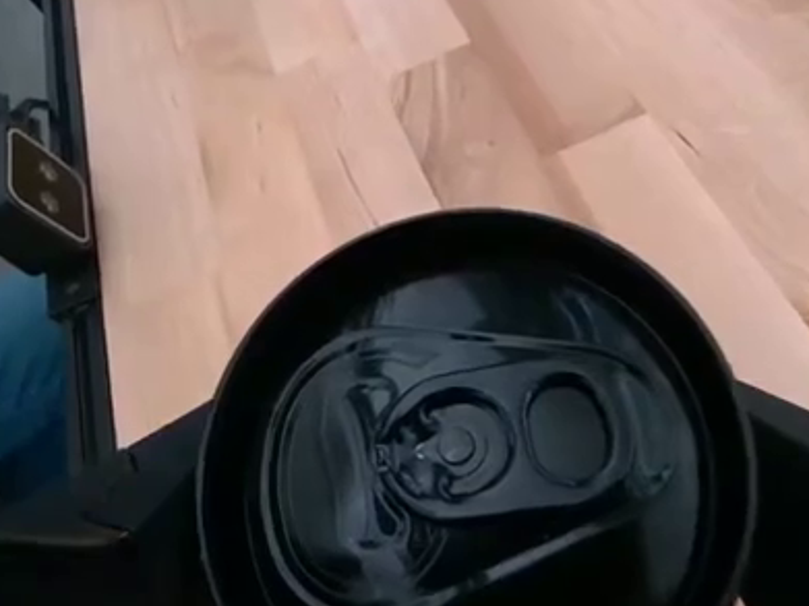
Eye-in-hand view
Is the black-topped can at pixel (476, 425) within a radius of 4 centimeters around the gripper fingertips? (yes/no) -> Yes.
